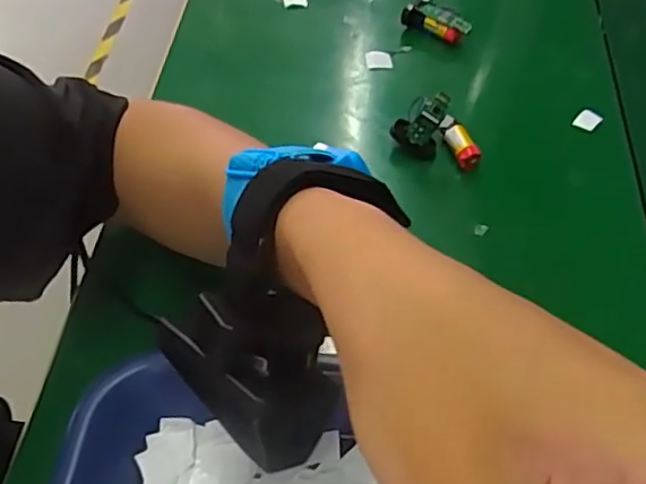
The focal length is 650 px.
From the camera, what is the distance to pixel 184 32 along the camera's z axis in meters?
0.527

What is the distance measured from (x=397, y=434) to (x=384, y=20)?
1.449 feet

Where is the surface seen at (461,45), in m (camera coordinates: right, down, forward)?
(0.110, -0.156, 0.506)

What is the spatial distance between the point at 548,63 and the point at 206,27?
273mm

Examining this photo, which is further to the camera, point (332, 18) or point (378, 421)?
point (332, 18)

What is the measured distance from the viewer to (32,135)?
11.11 inches

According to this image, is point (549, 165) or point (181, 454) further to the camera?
point (549, 165)

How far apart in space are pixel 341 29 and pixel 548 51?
167mm

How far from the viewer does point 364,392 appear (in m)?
0.151

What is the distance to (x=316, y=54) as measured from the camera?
0.500 m

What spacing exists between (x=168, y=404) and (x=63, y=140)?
134mm

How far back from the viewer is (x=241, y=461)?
318mm

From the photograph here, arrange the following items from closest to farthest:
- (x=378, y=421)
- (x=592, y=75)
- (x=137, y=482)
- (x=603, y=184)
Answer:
(x=378, y=421) → (x=137, y=482) → (x=603, y=184) → (x=592, y=75)

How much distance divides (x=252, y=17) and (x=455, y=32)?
16.5 centimetres

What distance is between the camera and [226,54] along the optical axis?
0.519 meters

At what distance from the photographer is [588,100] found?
46.0cm

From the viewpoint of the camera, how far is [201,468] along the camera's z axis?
1.041 feet

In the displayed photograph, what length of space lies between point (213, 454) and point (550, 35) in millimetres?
408

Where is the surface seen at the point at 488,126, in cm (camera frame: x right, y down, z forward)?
(12.5, -8.8, 47.9)

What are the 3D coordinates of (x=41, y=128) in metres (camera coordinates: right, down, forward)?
(-0.115, -0.047, 0.287)

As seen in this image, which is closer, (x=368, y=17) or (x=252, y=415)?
(x=252, y=415)

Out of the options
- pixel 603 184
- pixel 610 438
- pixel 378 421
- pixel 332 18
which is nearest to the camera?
pixel 610 438

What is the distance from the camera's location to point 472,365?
0.468 ft
